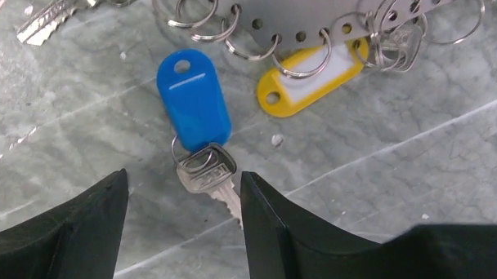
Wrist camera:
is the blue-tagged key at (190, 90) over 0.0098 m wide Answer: yes
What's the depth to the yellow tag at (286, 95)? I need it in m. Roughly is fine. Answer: roughly 0.15 m
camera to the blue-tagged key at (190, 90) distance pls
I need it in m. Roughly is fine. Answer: roughly 0.13 m
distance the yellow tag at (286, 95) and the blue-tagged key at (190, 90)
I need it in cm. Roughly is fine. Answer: roughly 4 cm
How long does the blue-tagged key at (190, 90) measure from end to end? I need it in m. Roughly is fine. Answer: roughly 0.04 m
